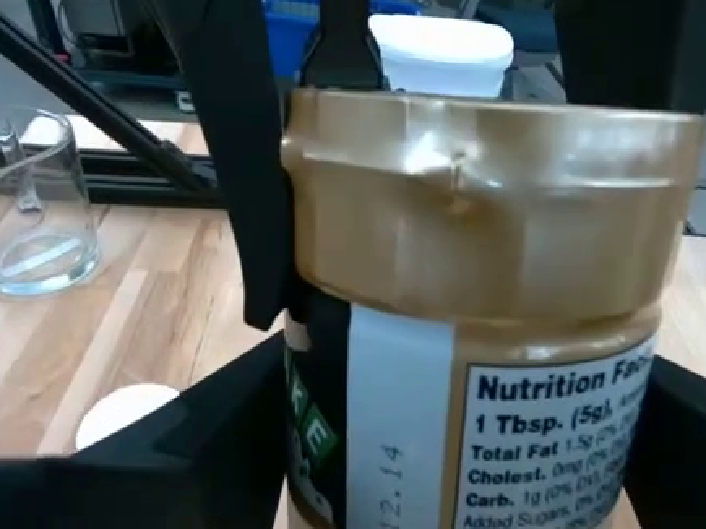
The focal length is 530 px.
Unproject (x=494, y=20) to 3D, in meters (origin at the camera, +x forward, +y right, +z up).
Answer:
(2.318, 0.639, 1.102)

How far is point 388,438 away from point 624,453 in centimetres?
3.6

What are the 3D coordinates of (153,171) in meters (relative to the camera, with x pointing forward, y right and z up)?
(0.565, -0.205, 0.097)

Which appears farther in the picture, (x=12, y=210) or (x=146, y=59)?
(x=146, y=59)

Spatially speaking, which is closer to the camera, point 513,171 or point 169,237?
point 513,171

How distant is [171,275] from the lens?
47.0cm

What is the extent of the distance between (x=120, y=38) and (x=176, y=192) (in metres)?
2.29

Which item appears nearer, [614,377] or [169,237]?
[614,377]

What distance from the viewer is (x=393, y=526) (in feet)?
0.23

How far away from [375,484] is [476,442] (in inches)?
0.62

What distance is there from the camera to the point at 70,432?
1.148ft

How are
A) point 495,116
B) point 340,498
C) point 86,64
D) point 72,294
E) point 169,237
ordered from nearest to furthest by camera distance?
point 495,116
point 340,498
point 72,294
point 169,237
point 86,64

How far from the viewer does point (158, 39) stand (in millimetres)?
2451

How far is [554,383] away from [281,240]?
0.04 metres

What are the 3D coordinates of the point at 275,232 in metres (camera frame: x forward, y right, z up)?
(0.072, -0.010, 0.004)

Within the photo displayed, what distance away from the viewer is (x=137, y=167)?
0.57m

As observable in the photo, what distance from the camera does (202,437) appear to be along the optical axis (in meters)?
0.06

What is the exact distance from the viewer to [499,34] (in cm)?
161.3

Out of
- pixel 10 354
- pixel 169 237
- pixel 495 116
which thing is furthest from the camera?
pixel 169 237

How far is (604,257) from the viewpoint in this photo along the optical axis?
0.189 ft

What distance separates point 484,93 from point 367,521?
1649mm

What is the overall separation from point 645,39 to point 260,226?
0.231ft

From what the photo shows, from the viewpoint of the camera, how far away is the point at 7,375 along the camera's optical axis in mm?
381
